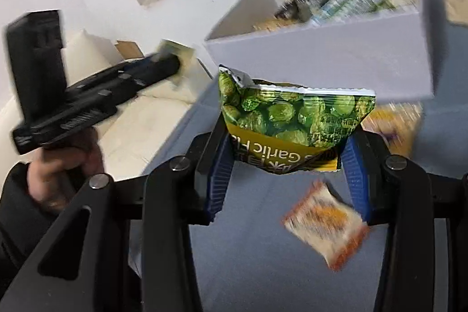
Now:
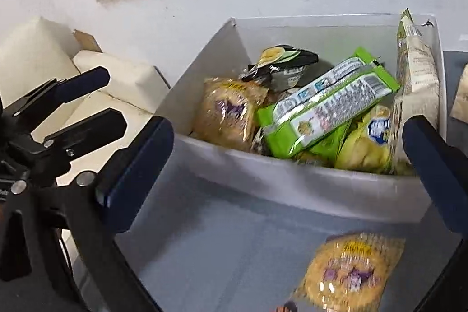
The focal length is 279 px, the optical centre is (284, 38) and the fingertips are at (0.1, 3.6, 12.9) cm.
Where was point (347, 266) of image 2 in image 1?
[373, 129]
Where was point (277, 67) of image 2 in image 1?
out of view
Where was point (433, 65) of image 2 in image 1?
out of view
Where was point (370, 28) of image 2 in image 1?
out of view
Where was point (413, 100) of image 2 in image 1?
out of view
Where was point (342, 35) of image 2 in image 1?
out of view
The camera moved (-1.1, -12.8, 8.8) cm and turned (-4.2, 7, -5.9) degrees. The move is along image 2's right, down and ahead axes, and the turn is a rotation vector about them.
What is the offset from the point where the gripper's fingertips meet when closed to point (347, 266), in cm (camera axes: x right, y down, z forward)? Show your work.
Match in image 1: (373, 129)
Lens distortion: too large to triangulate
Depth ~ 18.5 cm
Right of the camera ~ 5.7 cm
Down from the camera ~ 20.7 cm
From the fingertips = (right, down, depth) - fingertips = (5.7, 20.7, 18.5) - (0.1, 3.6, 12.9) = (5.6, 17.1, 5.6) cm
Between the fingers? no
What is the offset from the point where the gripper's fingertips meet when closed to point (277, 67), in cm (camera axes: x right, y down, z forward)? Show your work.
Match in image 1: out of view, so can't triangulate
Depth ~ 34.2 cm
Right of the camera = (x - centre x) * depth / focal length = (277 - 284) * 34.2 / 279 = -0.9 cm
Down from the camera = (y - centre y) * depth / focal length = (67 - 38) * 34.2 / 279 = 3.6 cm
From the fingertips = (right, down, depth) - fingertips = (-0.9, 3.6, 34.2) - (0.1, 3.6, 12.9) = (-1.0, 0.0, 21.3) cm
Between the fingers? no
